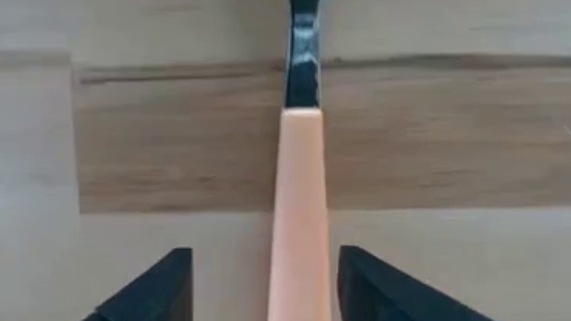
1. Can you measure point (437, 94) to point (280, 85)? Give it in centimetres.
4.6 centimetres
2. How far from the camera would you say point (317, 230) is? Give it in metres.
0.140 metres
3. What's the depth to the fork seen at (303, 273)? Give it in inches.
5.5 inches
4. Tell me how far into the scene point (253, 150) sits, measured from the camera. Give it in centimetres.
14.4 centimetres
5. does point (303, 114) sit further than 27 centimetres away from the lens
no
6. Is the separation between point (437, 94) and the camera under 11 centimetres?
no
